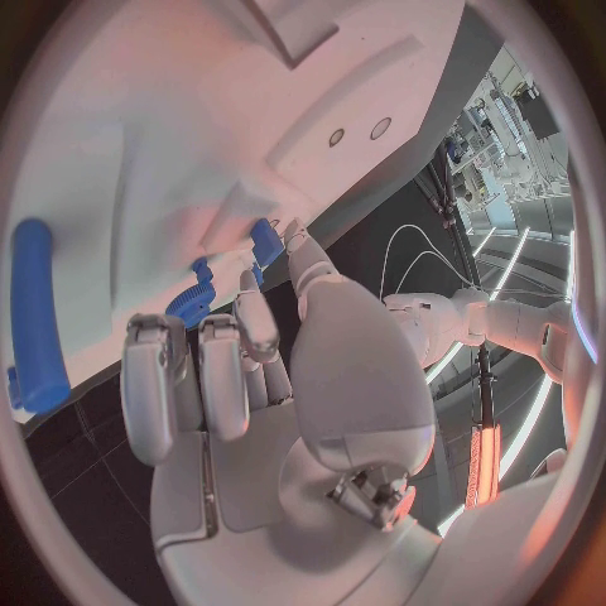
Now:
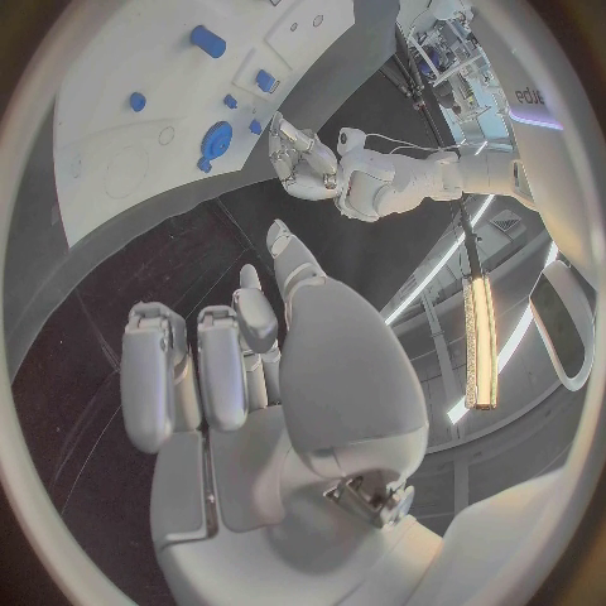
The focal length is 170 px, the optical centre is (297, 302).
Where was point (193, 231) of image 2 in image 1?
hidden
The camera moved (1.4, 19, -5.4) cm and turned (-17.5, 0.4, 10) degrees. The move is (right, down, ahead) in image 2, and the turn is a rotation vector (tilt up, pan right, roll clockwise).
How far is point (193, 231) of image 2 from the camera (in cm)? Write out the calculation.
Same point in image 1: hidden, so can't triangulate
Estimated depth ≈ 78.5 cm
